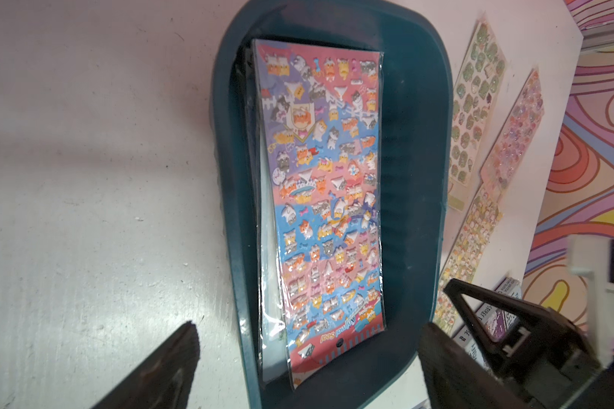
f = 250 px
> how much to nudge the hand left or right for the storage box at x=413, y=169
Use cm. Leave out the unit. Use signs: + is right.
9.1
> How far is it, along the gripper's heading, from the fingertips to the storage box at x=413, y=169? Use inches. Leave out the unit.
5.4
